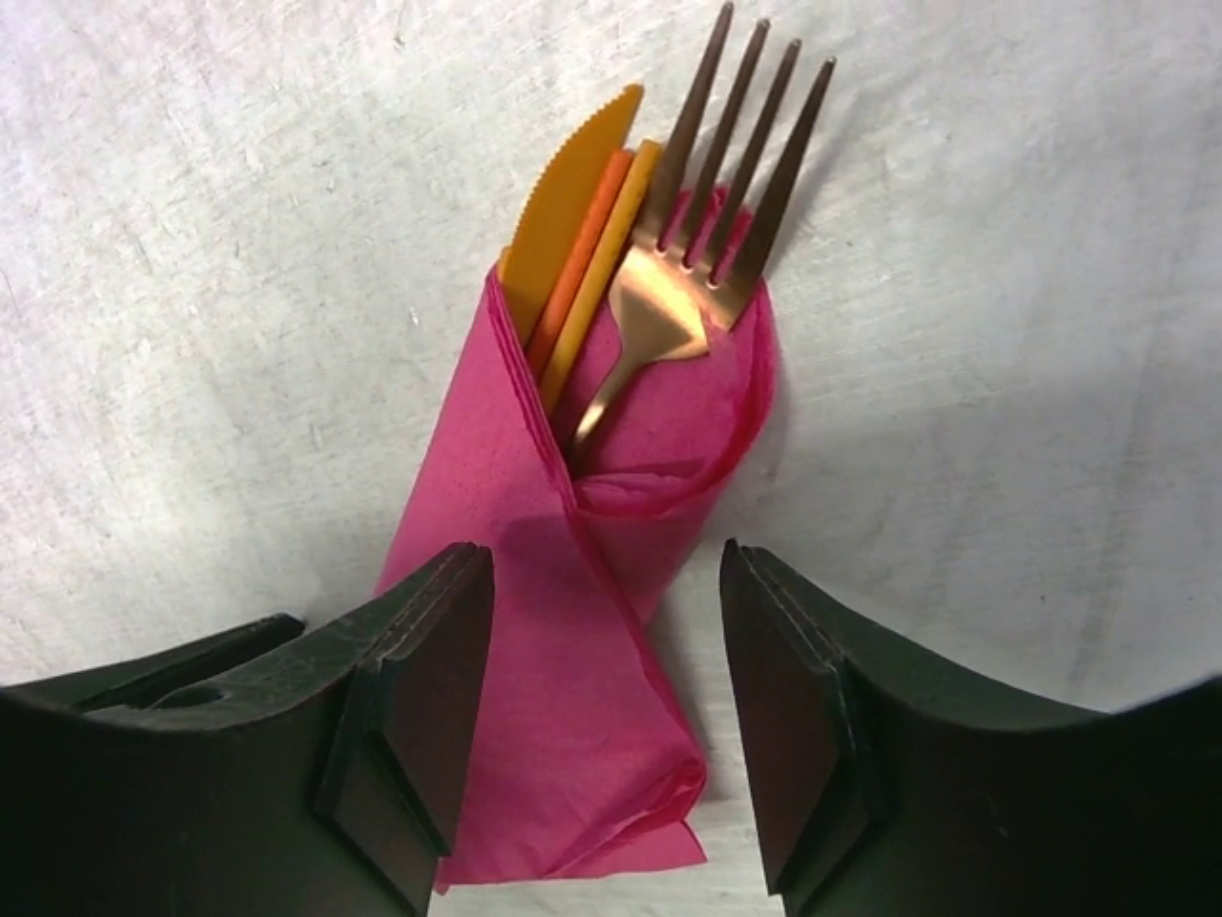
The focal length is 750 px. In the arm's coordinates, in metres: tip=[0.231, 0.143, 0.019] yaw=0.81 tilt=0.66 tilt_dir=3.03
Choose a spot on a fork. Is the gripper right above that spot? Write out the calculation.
Fork: pixel (673, 281)
Going straight down, the gripper lands at: (603, 540)
Offset right in the picture ≈ 0.008 m
Offset up in the picture ≈ 0.051 m
Picture right, in the arm's axes = (cos(yaw), sin(yaw)) = (cos(0.81), sin(0.81)) = (0.689, 0.724)
Picture up, in the arm's axes = (-sin(yaw), cos(yaw)) = (-0.724, 0.689)
Move = offset right * picture right + offset up * picture up = 0.008 * (0.689, 0.724) + 0.051 * (-0.724, 0.689) = (-0.031, 0.041) m
New position = tip + move = (0.231, 0.143) + (-0.031, 0.041) = (0.200, 0.184) m
Length of the move = sqrt((-0.031)^2 + 0.041^2) = 0.051 m
Lined up (within 0.02 m)? 0.051 >= 0.02, so no
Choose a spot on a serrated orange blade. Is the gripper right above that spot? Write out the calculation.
Serrated orange blade: pixel (531, 262)
Going straight down, the gripper lands at: (603, 540)
Offset right in the picture ≈ -0.019 m
Offset up in the picture ≈ 0.054 m
Picture right, in the arm's axes = (cos(yaw), sin(yaw)) = (cos(0.81), sin(0.81)) = (0.689, 0.724)
Picture up, in the arm's axes = (-sin(yaw), cos(yaw)) = (-0.724, 0.689)
Move = offset right * picture right + offset up * picture up = -0.019 * (0.689, 0.724) + 0.054 * (-0.724, 0.689) = (-0.052, 0.023) m
New position = tip + move = (0.231, 0.143) + (-0.052, 0.023) = (0.179, 0.166) m
Length of the move = sqrt((-0.052)^2 + 0.023^2) = 0.057 m
Lined up (within 0.02 m)? 0.057 >= 0.02, so no
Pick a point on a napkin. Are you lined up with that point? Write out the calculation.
Napkin: pixel (587, 759)
Going straight down, the gripper lands at: (603, 540)
Offset right in the picture ≈ -0.004 m
Offset up in the picture ≈ -0.059 m
Picture right, in the arm's axes = (cos(yaw), sin(yaw)) = (cos(0.81), sin(0.81)) = (0.689, 0.724)
Picture up, in the arm's axes = (-sin(yaw), cos(yaw)) = (-0.724, 0.689)
Move = offset right * picture right + offset up * picture up = -0.004 * (0.689, 0.724) + (-0.059) * (-0.724, 0.689) = (0.040, -0.044) m
New position = tip + move = (0.231, 0.143) + (0.040, -0.044) = (0.271, 0.099) m
Length of the move = sqrt(0.040^2 + (-0.044)^2) = 0.059 m
Lined up (within 0.02 m)? 0.059 >= 0.02, so no
